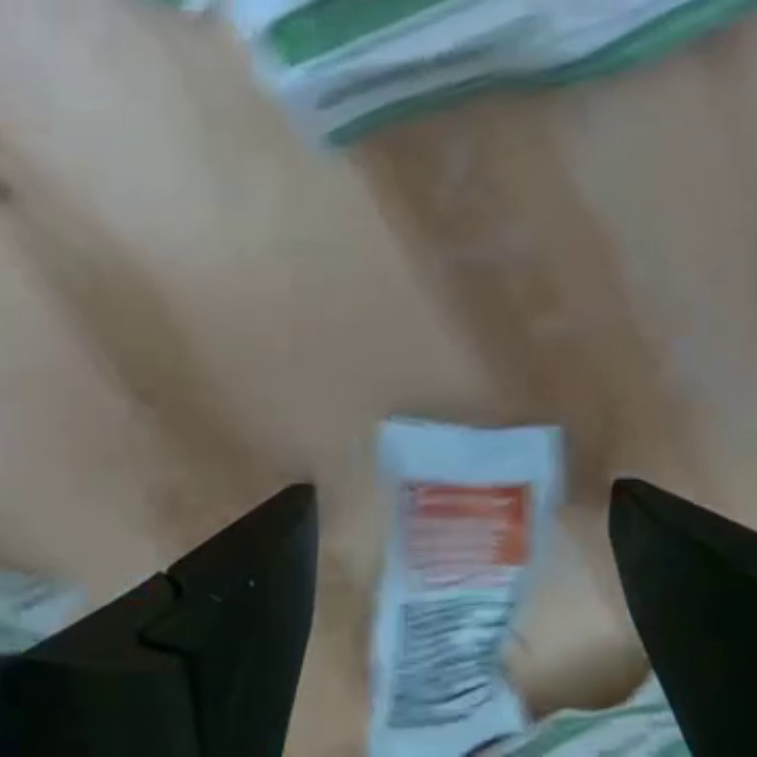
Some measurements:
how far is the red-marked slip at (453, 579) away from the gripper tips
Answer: approx. 1.3 cm
